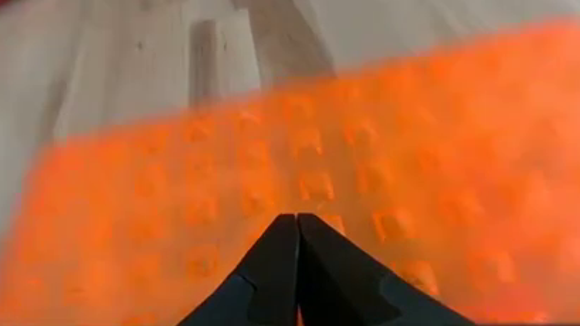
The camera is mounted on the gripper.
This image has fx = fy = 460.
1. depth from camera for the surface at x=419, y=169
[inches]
7.3
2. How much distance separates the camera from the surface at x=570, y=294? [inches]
5.7
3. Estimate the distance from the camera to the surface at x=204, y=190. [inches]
7.9
